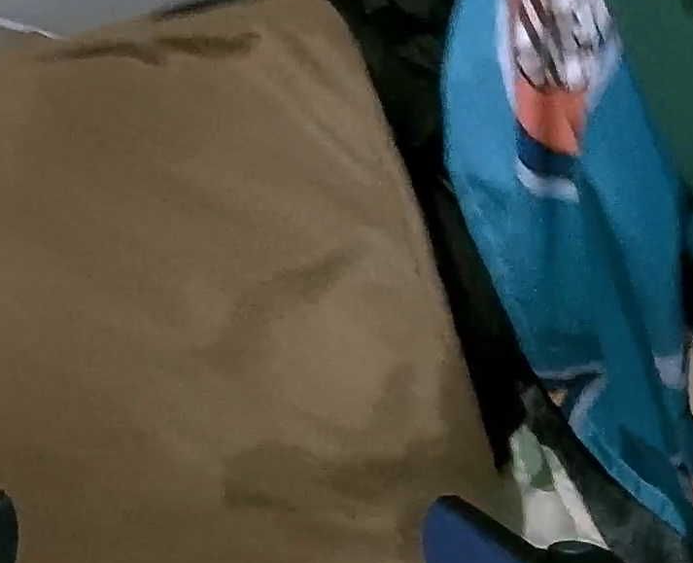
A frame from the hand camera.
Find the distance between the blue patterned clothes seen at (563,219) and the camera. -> 27.6 cm
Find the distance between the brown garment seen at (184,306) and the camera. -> 31.5 cm
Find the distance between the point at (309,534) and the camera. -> 29.5 cm
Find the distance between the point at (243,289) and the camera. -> 32.0 cm
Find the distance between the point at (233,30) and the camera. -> 38.1 cm
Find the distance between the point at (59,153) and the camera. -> 34.4 cm
